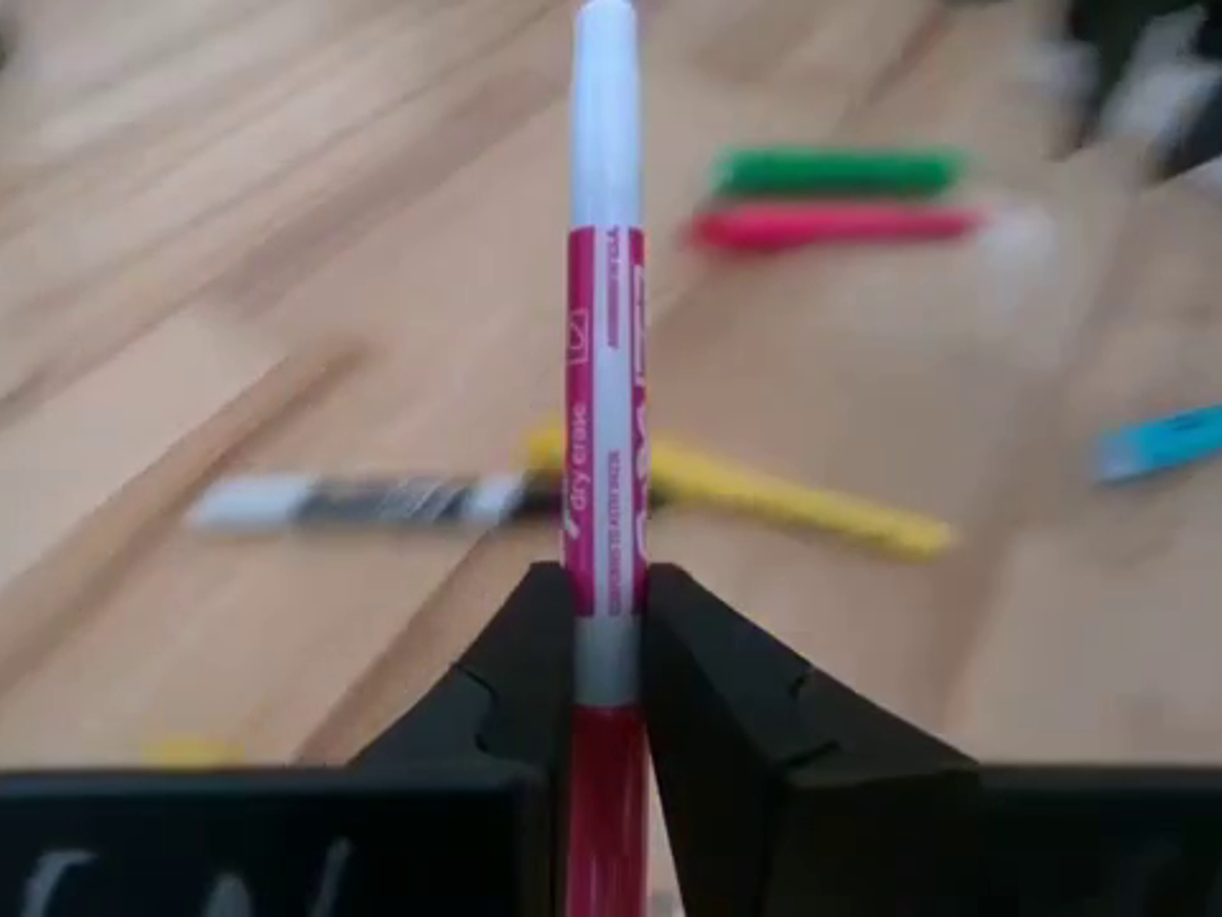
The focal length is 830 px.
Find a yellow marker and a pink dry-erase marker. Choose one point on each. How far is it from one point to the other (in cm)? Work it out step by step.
Yellow marker: at (785, 500), depth ≈ 26.4 cm
Pink dry-erase marker: at (604, 334), depth ≈ 10.1 cm
Difference in the image plane ≈ 7.6 cm
Depth difference = 26.4 - 10.1 = 16.3 cm
Straight-line distance = √(difference in the image plane² + depth difference²) = √(7.6² + 16.3²) = 18.0 cm
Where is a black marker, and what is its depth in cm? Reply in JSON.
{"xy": [365, 500], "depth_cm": 24.6}
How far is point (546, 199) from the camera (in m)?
0.332
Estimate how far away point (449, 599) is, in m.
0.233
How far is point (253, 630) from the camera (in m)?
0.221
